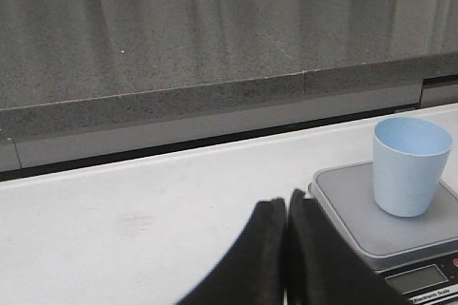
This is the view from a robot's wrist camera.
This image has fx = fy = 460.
(1) From the image, estimate how long the cup really is. Measure in mm. Roughly is fine. Number only.
Solution: 101
(2) Does the cup stretch wider than 110mm?
Solution: No.
